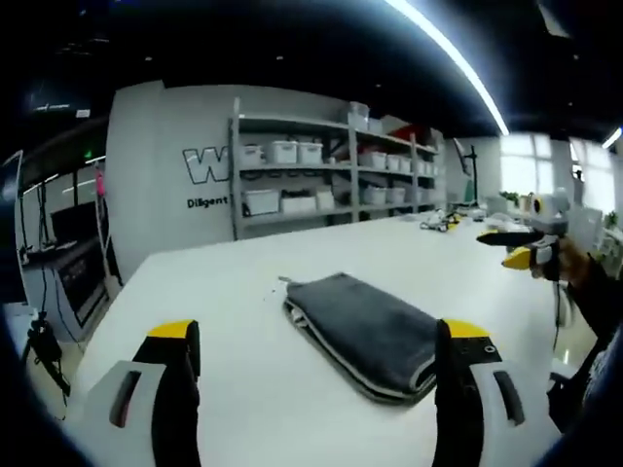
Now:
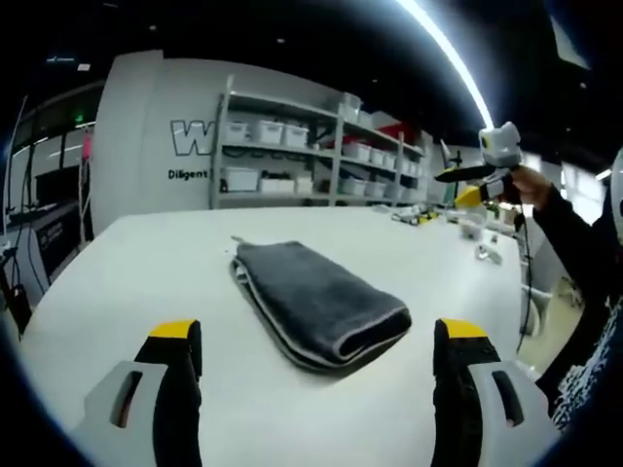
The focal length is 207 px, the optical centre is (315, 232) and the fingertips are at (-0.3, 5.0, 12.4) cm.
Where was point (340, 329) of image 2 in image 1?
[412, 363]
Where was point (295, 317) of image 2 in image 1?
[366, 357]
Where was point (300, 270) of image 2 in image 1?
[356, 306]
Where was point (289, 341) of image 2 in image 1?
[366, 381]
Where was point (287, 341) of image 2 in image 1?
[364, 382]
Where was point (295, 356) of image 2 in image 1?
[373, 394]
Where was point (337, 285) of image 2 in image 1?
[395, 317]
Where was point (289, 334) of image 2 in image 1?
[365, 375]
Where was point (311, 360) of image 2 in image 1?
[388, 395]
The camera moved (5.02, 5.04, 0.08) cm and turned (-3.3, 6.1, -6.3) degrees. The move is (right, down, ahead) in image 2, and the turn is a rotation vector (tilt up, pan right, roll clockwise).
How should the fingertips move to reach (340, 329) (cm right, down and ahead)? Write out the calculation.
In image 1: (412, 363)
Lens distortion: too large to triangulate
Depth: about 21.3 cm
Right of the camera: about 2.8 cm
Down from the camera: about 10.8 cm
From the fingertips = (right, down, depth) - fingertips = (2.8, 10.8, 21.3) - (-0.3, 5.0, 12.4) = (3.1, 5.8, 8.9) cm
Between the fingers? no
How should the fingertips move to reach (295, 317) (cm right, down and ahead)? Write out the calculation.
In image 1: (366, 357)
Lens distortion: too large to triangulate
Depth: about 24.3 cm
Right of the camera: about -2.5 cm
Down from the camera: about 10.6 cm
From the fingertips = (right, down, depth) - fingertips = (-2.5, 10.6, 24.3) - (-0.3, 5.0, 12.4) = (-2.2, 5.6, 11.9) cm
Between the fingers? no
